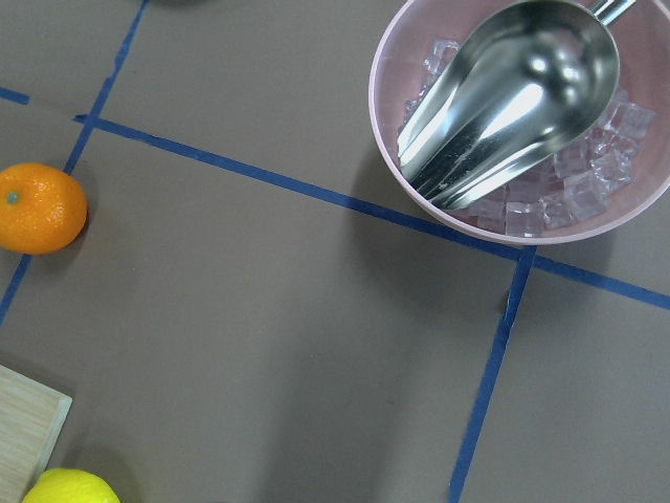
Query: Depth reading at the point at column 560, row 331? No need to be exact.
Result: It's roughly 14 inches from the lens.
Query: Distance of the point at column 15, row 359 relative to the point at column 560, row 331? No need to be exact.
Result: I'd say 18 inches.
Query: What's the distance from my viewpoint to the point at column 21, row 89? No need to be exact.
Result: The point at column 21, row 89 sits about 18 inches away.
